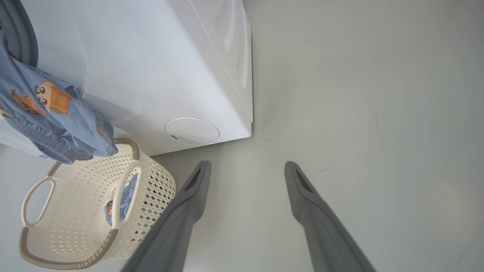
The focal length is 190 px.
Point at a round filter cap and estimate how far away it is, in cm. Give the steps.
Pixel: (191, 131)
Endpoints: (163, 129), (219, 134)
Span in pixels = sqrt((219 - 163)^2 + (134 - 129)^2) = 56 px
Physical span: about 10.8 cm
Distance = focal length * physical span / span in pixels = 190 * 10.8 / 56 = 36.6 cm
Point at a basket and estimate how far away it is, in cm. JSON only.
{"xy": [151, 197], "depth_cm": 32.8}
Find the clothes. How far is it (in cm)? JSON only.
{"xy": [49, 113], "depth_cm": 25.9}
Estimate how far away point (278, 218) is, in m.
0.31
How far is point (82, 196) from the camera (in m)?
0.45
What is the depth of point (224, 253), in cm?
31.9
